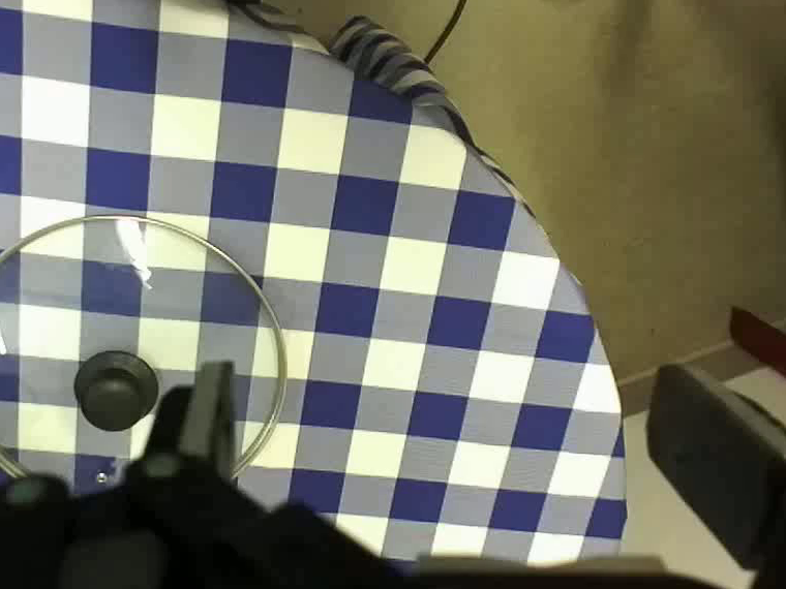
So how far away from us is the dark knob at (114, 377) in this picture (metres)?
Roughly 0.522 metres.

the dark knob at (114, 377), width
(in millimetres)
Roughly 55 millimetres.

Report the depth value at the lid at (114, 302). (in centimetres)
Roughly 55.6 centimetres.

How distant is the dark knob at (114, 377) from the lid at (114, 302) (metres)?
Roughly 0.063 metres.

